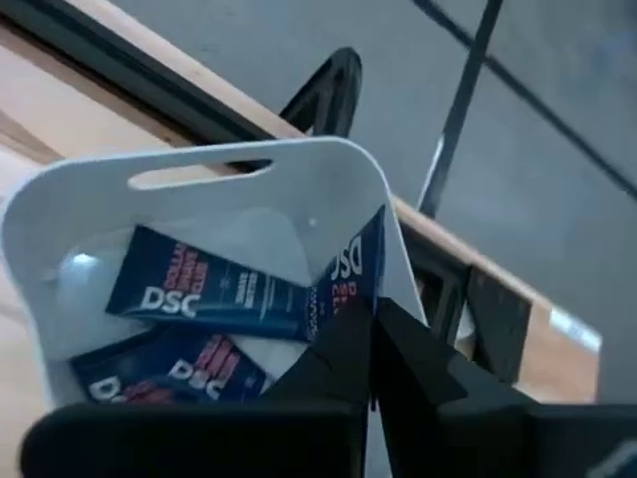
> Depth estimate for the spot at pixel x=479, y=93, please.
168.7 centimeters
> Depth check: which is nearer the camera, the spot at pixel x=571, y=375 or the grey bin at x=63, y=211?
The grey bin at x=63, y=211
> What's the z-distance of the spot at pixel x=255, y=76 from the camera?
124.0 centimeters
